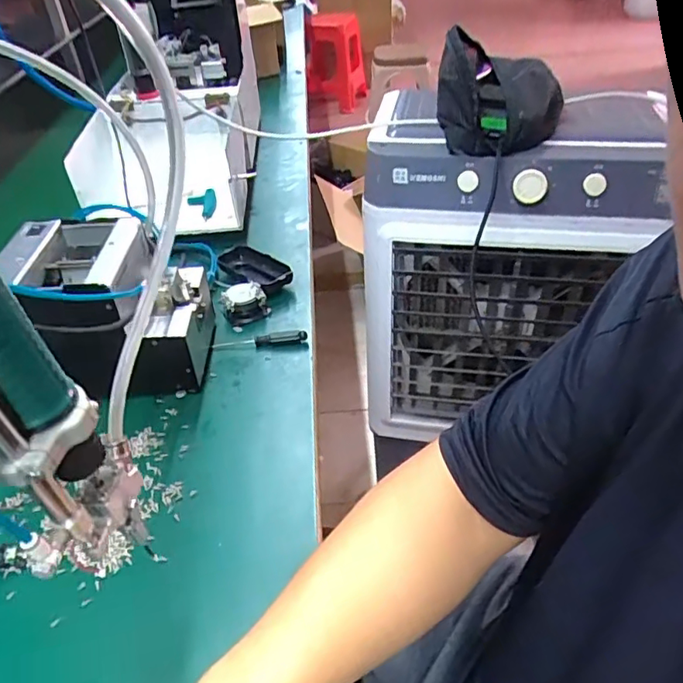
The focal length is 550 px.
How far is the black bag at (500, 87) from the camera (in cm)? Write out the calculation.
Edges: (457, 25), (457, 154)
Real span: about 16.3 cm
Span in pixels = 154 - 25 = 129 px
Distance from the camera = focal length * real span / span in pixels = 550 * 16.3 / 129 = 69.5 cm
